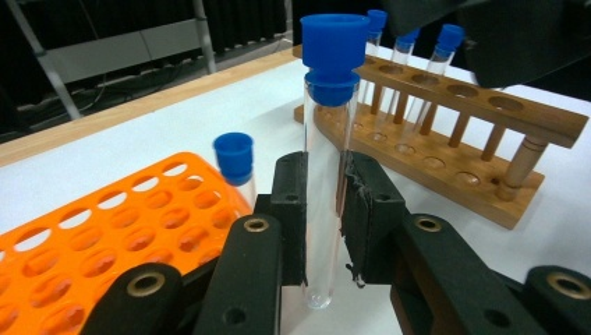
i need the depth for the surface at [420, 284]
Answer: 6.1 cm
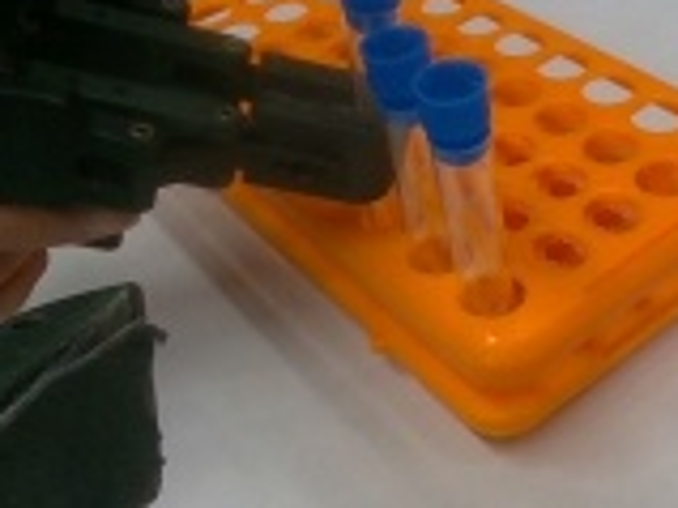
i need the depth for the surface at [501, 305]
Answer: 23.8 cm
